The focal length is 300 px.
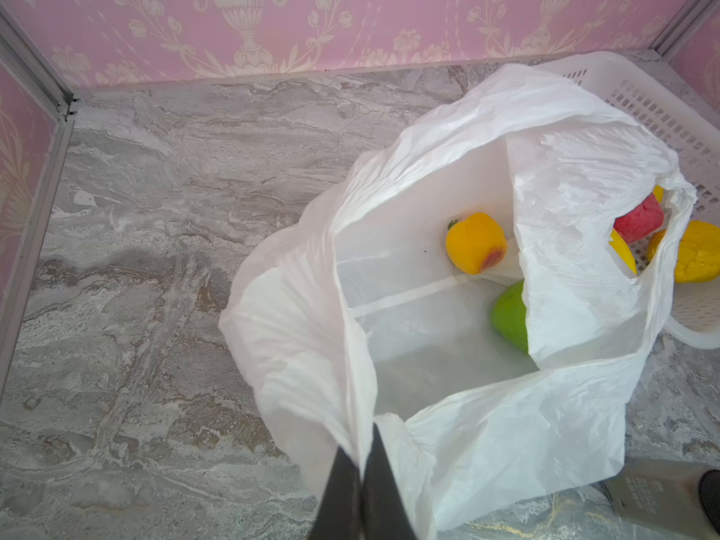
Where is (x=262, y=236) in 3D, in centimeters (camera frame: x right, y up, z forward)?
(-12.6, 4.1, 39.3)

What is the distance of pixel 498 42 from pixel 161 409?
30.81 inches

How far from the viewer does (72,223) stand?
386 mm

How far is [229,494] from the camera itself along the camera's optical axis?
281 mm

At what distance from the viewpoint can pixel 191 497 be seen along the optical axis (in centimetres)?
27.8

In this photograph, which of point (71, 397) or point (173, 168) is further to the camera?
point (173, 168)

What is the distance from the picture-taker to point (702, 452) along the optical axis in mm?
319

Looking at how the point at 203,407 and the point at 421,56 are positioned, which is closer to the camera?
the point at 203,407

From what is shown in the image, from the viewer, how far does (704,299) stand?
32.0 centimetres

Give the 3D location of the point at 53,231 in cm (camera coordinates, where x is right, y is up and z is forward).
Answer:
(-38.2, 4.5, 38.0)

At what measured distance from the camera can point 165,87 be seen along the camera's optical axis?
50.1 cm

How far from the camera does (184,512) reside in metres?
0.27

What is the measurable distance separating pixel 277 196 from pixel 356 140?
0.15m

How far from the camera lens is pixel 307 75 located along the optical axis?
0.54 metres

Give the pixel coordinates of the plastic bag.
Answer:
(518, 444)

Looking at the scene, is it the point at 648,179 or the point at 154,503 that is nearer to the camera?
the point at 648,179

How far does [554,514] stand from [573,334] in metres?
0.20

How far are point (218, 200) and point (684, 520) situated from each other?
21.44 inches
